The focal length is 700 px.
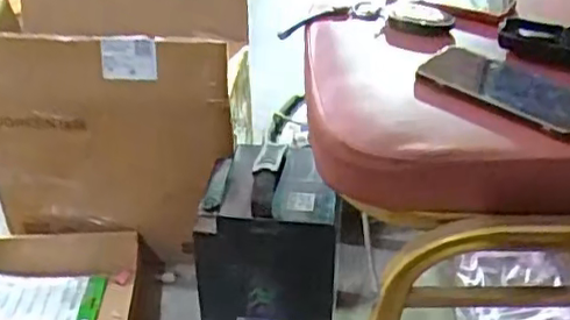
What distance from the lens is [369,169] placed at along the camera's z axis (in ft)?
2.081

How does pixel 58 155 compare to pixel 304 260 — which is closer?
pixel 304 260

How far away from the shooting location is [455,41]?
77.9 cm

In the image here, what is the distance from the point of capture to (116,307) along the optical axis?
111.5cm

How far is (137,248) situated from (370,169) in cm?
64.7

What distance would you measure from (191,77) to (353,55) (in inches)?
10.44

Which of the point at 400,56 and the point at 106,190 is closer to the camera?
the point at 400,56

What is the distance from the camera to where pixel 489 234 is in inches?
25.23

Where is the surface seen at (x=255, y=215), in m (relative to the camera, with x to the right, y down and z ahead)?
(-0.037, 0.070, 0.876)

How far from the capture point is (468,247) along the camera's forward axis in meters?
0.651

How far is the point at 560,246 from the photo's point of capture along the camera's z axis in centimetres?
64.7

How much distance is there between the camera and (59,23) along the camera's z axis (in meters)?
1.105

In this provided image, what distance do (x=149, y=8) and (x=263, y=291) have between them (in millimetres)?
460

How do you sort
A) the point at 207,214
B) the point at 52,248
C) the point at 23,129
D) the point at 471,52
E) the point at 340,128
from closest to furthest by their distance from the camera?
the point at 340,128 → the point at 471,52 → the point at 207,214 → the point at 23,129 → the point at 52,248

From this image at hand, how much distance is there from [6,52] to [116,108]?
0.165 m

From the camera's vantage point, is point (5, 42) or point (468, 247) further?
point (5, 42)

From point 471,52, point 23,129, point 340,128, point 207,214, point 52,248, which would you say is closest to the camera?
point 340,128

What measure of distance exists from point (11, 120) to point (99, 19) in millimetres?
205

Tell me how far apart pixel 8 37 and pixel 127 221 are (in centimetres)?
36.5

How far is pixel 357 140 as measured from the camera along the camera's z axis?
0.631 meters

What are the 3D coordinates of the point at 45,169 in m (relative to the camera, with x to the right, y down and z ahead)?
(-0.370, 0.014, 1.083)

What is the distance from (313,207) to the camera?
0.881 m

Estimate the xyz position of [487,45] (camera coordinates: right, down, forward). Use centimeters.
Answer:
(22.5, -12.6, 77.6)
